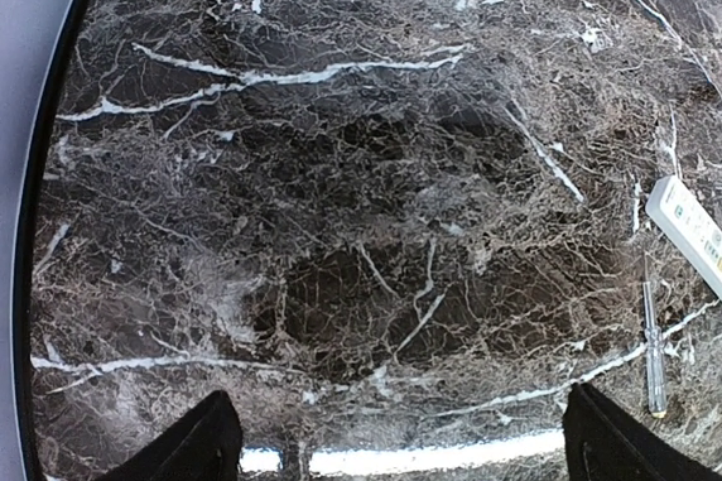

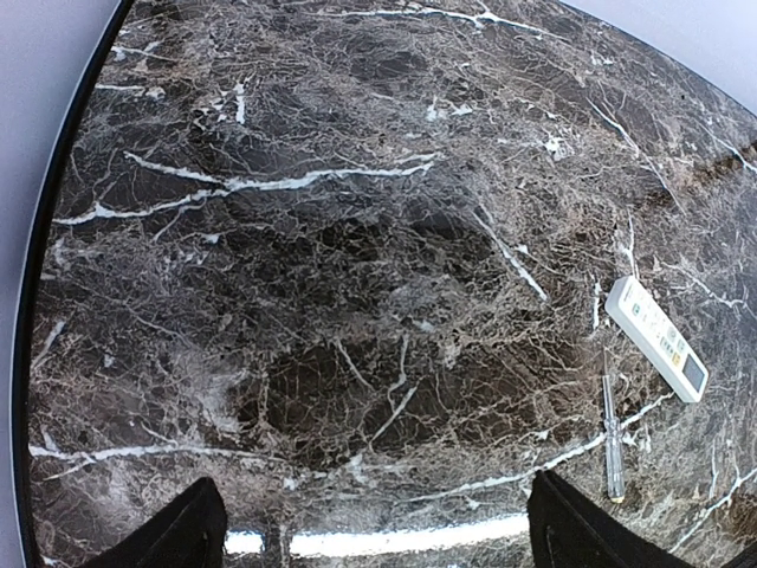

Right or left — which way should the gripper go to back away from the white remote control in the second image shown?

Left

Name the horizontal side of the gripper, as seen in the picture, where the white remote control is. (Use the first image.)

Right

